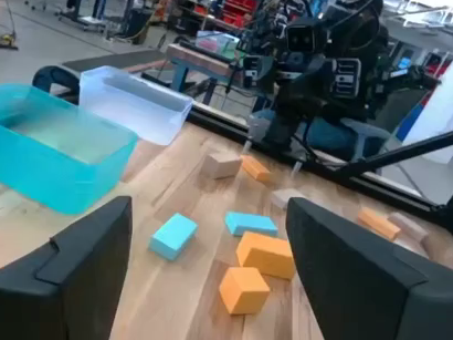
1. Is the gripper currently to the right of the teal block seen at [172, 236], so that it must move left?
yes
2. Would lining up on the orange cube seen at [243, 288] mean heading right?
yes
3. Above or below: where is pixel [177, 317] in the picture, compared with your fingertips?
below
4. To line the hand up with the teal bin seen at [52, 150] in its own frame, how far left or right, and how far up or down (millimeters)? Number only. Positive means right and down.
(-133, 56)
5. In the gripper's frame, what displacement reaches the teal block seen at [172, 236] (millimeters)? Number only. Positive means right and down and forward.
(-22, 151, 220)
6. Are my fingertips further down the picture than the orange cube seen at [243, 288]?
no
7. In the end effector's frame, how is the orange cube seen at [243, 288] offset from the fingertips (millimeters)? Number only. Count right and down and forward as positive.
(41, 160, 153)
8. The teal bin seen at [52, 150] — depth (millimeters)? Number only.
334
